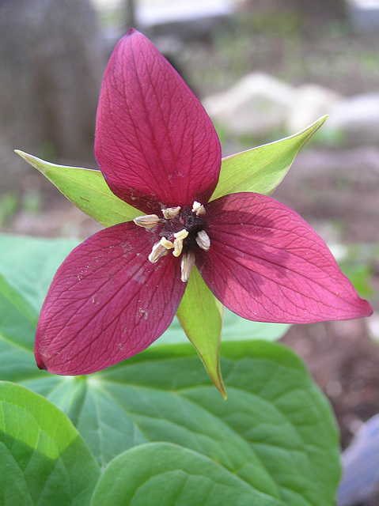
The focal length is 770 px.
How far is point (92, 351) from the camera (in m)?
0.15
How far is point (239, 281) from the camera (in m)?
0.15
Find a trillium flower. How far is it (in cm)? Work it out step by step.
Position in the image: (177, 231)
Edge pixels: (118, 43), (206, 337)
Apparent size = sqrt((206 - 118)**2 + (337 - 43)**2) = 307 px
True size ~ 6.0 cm
Distance from the camera = focal length * true size / apparent size = 770 * 6.0 / 307 = 15.0 cm
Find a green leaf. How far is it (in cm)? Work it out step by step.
Position in the image: (207, 424)
Edge pixels: (20, 379), (338, 440)
Apparent size = sqrt((338 - 20)**2 + (440 - 379)**2) = 324 px
True size ~ 8.1 cm
Distance from the camera = focal length * true size / apparent size = 770 * 8.1 / 324 = 19.2 cm
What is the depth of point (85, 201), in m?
0.16
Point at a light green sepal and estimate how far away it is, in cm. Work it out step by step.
Position in the image: (203, 324)
Edge pixels: (192, 269), (224, 397)
Apparent size = sqrt((224 - 192)**2 + (397 - 269)**2) = 132 px
True size ~ 2.7 cm
Distance from the camera = focal length * true size / apparent size = 770 * 2.7 / 132 = 15.8 cm
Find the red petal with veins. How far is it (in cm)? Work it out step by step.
Position in the image: (153, 132)
Edge pixels: (123, 37), (177, 205)
Apparent size = sqrt((177 - 123)**2 + (205 - 37)**2) = 176 px
True size ~ 3.4 cm
Distance from the camera = focal length * true size / apparent size = 770 * 3.4 / 176 = 14.9 cm
